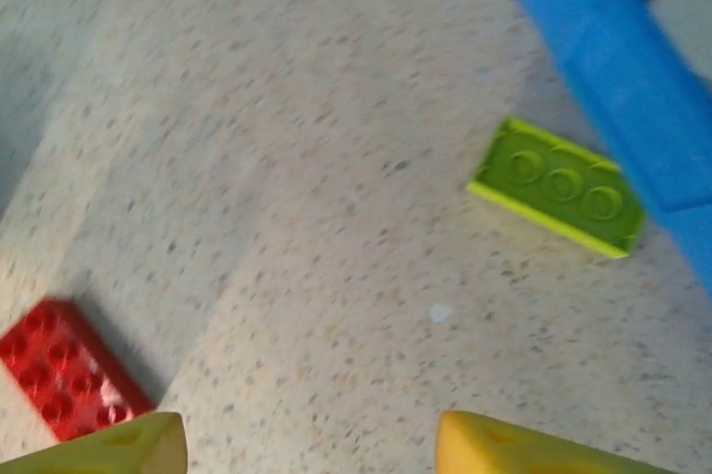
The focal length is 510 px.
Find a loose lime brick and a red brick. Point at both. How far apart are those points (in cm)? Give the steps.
Loose lime brick: pixel (557, 185), depth ≈ 19.5 cm
Red brick: pixel (71, 370), depth ≈ 20.0 cm
Offset across the image ≈ 20.5 cm
Depth offset = 20.0 - 19.5 = 0.5 cm
Straight-line distance = √(offset across the image² + depth offset²) = √(20.5² + 0.5²) = 20.5 cm
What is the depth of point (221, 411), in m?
0.208
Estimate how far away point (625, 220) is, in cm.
18.8
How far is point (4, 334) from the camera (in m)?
0.206
